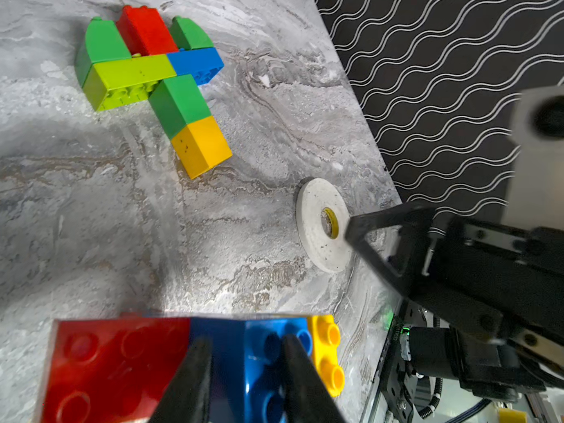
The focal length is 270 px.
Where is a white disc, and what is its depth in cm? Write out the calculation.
Position in the image: (322, 224)
Opposite edges: (320, 177), (325, 271)
Span in the image = √((325 - 320)² + (271 - 177)²) = 94 px
True span ≈ 11.9 cm
Distance from the camera = focal length · true span / span in the image = 270 · 11.9 / 94 = 34.2 cm
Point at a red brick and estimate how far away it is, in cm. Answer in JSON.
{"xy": [111, 373], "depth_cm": 9.6}
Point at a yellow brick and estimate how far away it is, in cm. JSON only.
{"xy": [326, 352], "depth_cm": 12.2}
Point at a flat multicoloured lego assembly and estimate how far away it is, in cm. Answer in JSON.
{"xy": [154, 80], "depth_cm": 22.2}
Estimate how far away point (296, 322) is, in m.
0.102
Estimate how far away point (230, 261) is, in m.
0.258
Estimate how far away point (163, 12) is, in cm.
28.1
